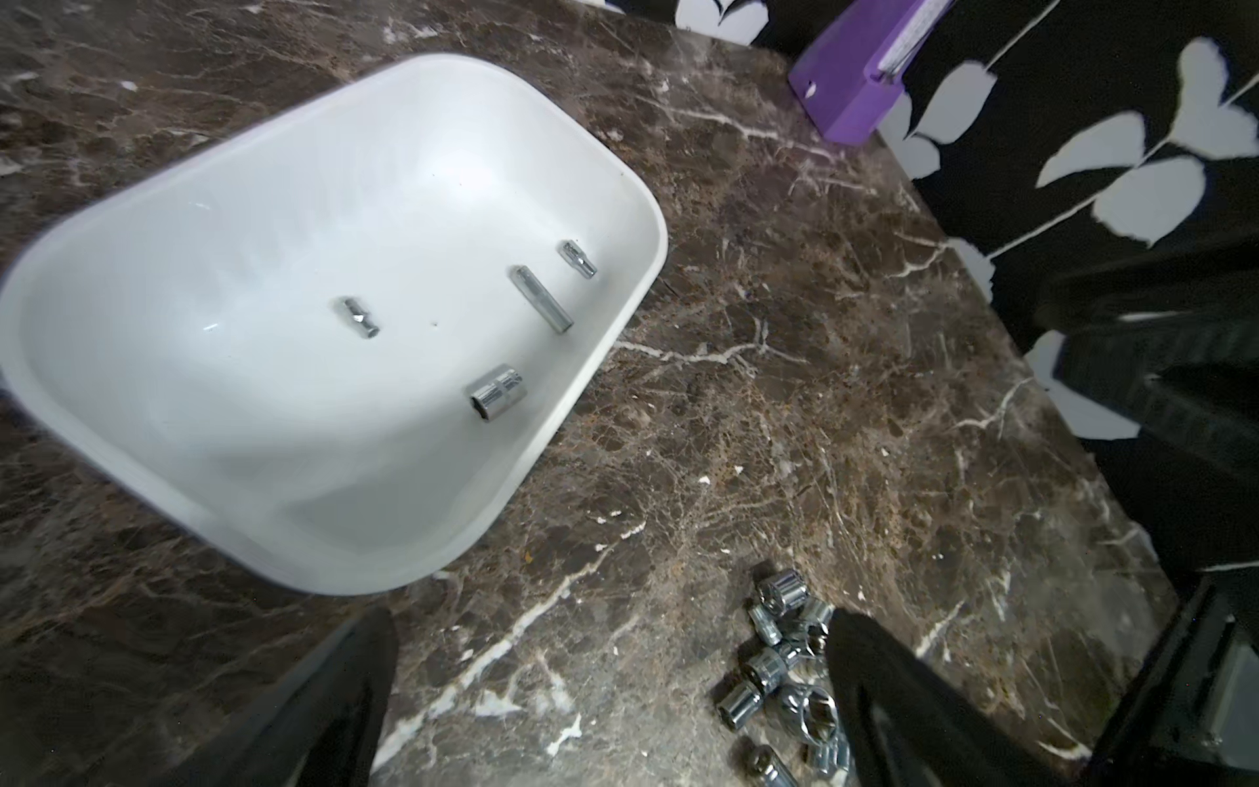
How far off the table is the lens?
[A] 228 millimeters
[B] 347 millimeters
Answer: [A] 228 millimeters
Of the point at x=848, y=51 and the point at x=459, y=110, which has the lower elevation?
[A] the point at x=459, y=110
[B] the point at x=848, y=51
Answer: [A] the point at x=459, y=110
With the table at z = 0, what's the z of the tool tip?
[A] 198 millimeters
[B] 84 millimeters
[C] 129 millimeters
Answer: [C] 129 millimeters
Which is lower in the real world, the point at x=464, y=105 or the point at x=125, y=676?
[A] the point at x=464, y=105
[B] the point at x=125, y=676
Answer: [B] the point at x=125, y=676
